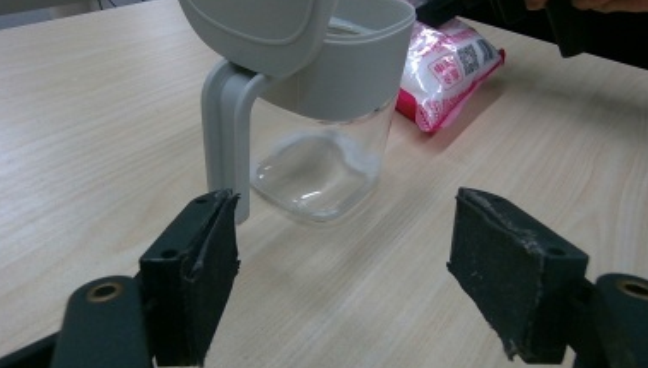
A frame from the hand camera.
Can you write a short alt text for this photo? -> A robot gripper's open jaws in front of a clear container with a grey lid and handle, with a pink packet behind it on a wooden table.
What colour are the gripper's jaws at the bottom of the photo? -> The gripper's jaws are black.
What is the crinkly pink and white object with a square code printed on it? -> A plastic packet
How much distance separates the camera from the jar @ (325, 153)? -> 256 millimetres
